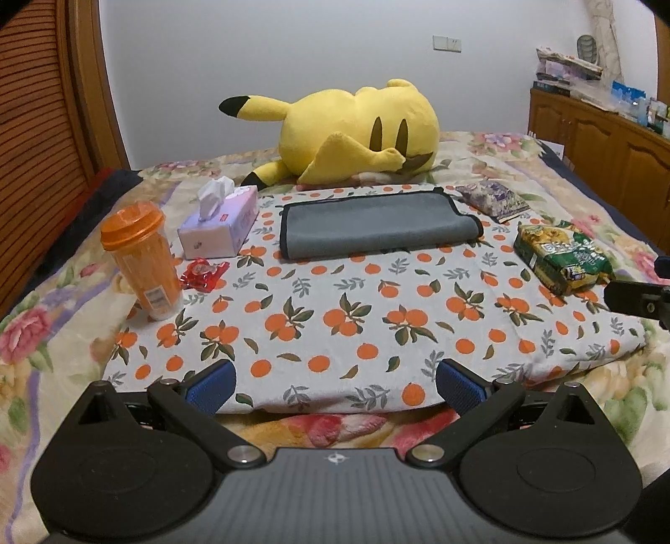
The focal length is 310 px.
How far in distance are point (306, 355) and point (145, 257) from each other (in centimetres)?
20.9

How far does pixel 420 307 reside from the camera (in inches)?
13.71

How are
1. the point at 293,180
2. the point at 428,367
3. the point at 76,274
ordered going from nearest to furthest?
the point at 428,367
the point at 76,274
the point at 293,180

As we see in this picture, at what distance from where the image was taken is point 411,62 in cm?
137.3

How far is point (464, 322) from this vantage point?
1.065ft

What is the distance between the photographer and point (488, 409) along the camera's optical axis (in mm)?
76

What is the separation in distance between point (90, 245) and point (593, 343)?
0.886 meters

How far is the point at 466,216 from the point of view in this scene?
17.87 inches

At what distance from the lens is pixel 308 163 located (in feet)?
2.192

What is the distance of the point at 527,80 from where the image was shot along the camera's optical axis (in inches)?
53.89

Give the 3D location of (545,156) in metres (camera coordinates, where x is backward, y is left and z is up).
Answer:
(-0.848, -0.732, 0.470)

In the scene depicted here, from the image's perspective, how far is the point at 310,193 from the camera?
629 mm

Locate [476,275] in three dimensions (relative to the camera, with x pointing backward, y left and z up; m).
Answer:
(-0.387, -0.183, 0.018)

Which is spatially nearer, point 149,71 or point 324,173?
point 324,173

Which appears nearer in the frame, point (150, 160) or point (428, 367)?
point (428, 367)

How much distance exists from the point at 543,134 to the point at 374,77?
3.603ft

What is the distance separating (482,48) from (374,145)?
4.837 feet

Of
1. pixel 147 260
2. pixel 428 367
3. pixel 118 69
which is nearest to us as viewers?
pixel 428 367

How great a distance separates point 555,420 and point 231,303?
0.365 m

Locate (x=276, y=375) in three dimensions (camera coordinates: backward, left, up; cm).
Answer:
(-28.7, 5.9, -8.2)

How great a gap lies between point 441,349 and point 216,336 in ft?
0.799

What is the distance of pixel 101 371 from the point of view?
316 millimetres

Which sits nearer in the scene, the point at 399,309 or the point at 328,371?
the point at 328,371
